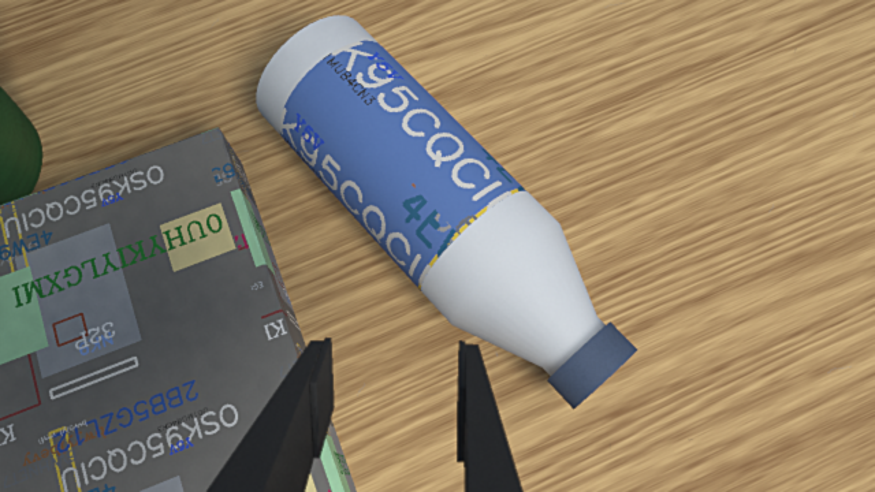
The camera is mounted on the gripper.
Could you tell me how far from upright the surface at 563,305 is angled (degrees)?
Approximately 65 degrees

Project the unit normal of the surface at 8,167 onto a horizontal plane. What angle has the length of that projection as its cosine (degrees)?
Approximately 4 degrees

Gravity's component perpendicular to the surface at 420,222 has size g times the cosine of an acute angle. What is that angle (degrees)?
Approximately 33 degrees

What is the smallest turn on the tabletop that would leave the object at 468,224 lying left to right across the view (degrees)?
Approximately 49 degrees

